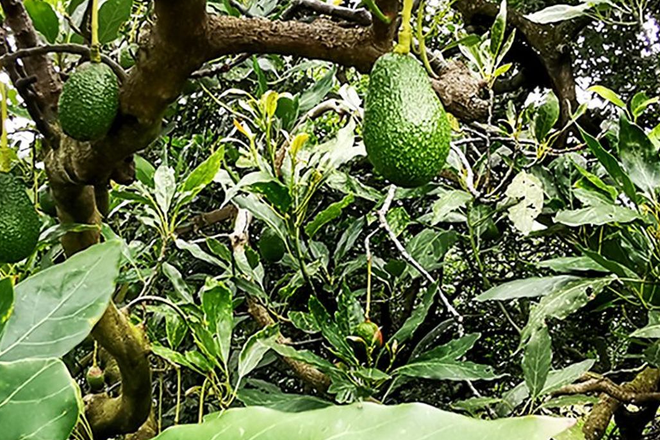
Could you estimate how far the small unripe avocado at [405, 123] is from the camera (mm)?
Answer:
~639 mm
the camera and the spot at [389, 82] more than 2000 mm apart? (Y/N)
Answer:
N
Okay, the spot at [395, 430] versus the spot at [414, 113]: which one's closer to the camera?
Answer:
the spot at [395, 430]
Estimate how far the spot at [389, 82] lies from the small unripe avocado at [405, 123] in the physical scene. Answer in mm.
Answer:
~31 mm
